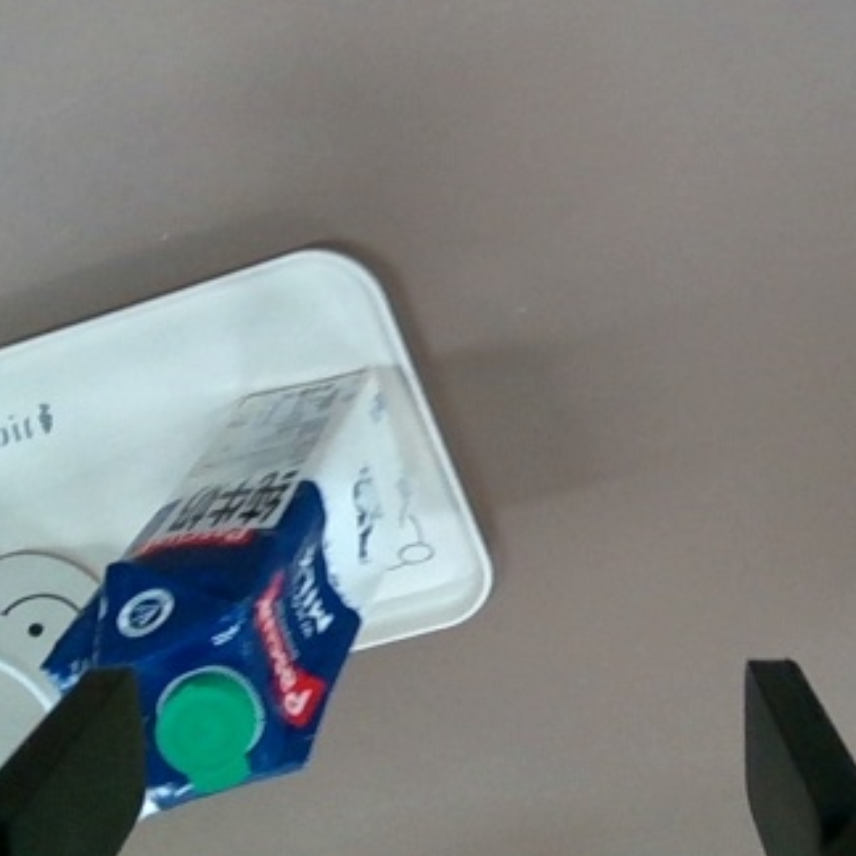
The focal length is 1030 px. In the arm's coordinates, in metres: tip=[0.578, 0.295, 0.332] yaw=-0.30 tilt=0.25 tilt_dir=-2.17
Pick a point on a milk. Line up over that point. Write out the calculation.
Milk: pixel (225, 635)
Going straight down, the gripper lands at: (533, 182)
Offset right in the image ~ -0.091 m
Offset up in the image ~ -0.104 m
Image right, in the arm's axes = (cos(yaw), sin(yaw)) = (cos(-0.30), sin(-0.30)) = (0.955, -0.296)
Image up, in the arm's axes = (-sin(yaw), cos(yaw)) = (0.296, 0.955)
Move = offset right * image right + offset up * image up = -0.091 * (0.955, -0.296) + (-0.104) * (0.296, 0.955) = (-0.118, -0.072) m
Target = tip + move = (0.578, 0.295) + (-0.118, -0.072) = (0.460, 0.223) m
Length of the move = sqrt((-0.118)**2 + (-0.072)**2) = 0.138 m
Lined up before the move (within 0.02 m)? 0.138 >= 0.02, so no
